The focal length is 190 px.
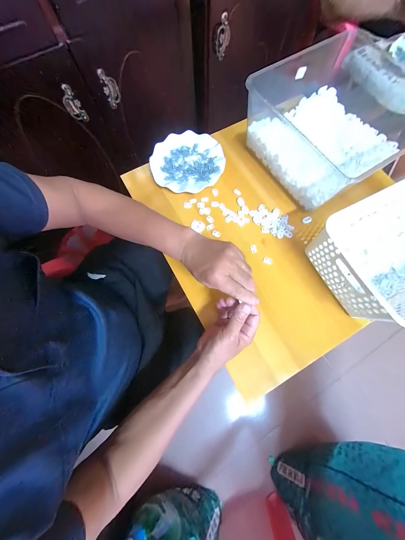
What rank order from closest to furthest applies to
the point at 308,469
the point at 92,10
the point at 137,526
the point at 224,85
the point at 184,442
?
the point at 92,10
the point at 137,526
the point at 308,469
the point at 224,85
the point at 184,442

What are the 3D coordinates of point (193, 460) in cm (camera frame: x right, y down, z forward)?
(-3.6, 79.0, 76.9)

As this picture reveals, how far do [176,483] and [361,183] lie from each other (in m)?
1.105

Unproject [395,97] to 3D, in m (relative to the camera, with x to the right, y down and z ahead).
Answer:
(0.587, -0.523, 0.565)

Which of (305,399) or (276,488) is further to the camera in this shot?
(305,399)

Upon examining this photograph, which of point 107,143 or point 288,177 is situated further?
point 107,143

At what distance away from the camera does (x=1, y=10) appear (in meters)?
0.342

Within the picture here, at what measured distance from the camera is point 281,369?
356 millimetres

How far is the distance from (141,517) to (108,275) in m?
0.678

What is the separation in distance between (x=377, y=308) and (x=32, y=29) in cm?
83.9

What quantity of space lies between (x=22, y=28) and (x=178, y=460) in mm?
1370

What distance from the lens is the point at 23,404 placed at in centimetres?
16.6

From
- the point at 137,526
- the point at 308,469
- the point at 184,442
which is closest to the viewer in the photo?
the point at 137,526

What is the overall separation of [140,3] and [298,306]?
76.6cm

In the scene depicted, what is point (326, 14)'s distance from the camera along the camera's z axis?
2.167 feet

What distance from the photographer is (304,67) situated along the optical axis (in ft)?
1.376

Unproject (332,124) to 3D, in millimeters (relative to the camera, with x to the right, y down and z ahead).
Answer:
(334, -372, 476)

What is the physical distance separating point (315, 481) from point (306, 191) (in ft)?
2.847

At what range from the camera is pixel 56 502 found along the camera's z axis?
167mm

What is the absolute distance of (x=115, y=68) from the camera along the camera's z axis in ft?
1.619

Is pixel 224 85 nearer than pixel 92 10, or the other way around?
pixel 92 10

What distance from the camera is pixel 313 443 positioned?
64.6 cm

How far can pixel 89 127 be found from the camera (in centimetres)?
58.0
